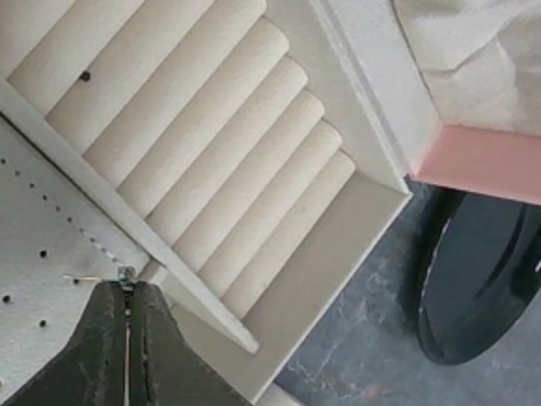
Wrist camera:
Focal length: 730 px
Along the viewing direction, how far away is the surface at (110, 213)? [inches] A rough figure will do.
6 in from the camera.
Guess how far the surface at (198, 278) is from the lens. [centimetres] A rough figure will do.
18 cm from the camera.
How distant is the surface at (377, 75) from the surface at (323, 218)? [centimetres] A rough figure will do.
I get 5 cm.
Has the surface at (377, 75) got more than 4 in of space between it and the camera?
yes
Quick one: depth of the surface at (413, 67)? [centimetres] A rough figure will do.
21 cm, roughly.
